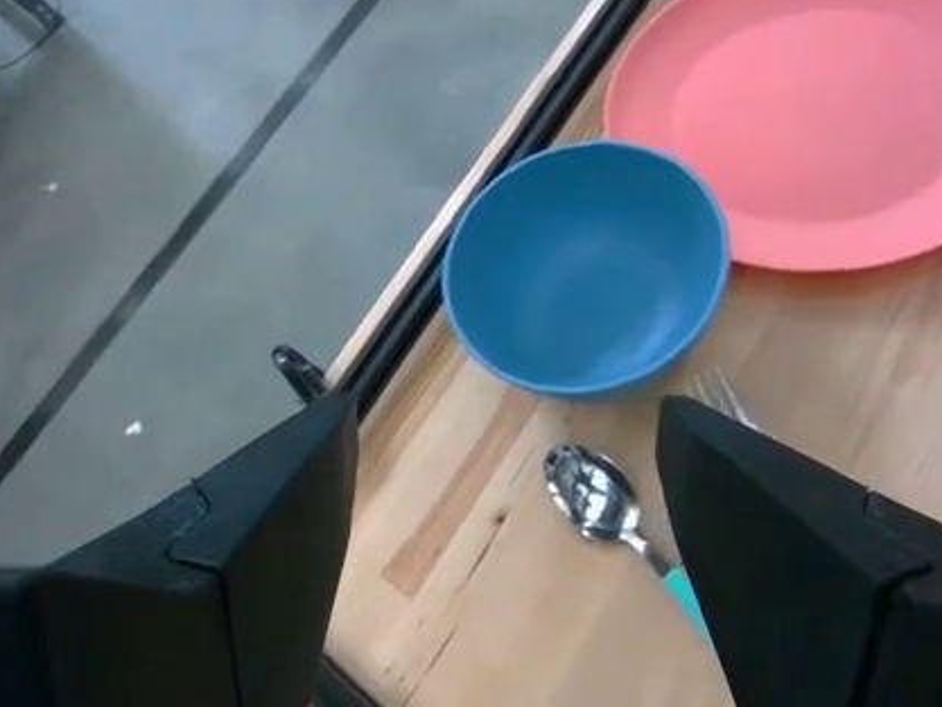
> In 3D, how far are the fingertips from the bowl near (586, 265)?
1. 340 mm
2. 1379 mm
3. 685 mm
1
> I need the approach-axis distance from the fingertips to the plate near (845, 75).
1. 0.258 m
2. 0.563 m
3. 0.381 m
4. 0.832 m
3
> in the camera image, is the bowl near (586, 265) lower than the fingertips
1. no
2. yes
1
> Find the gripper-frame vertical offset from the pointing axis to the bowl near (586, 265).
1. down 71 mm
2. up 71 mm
1
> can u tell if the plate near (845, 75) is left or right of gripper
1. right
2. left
1
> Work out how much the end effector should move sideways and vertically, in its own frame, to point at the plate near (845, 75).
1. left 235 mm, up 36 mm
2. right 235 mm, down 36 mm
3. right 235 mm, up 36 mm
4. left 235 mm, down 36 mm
3
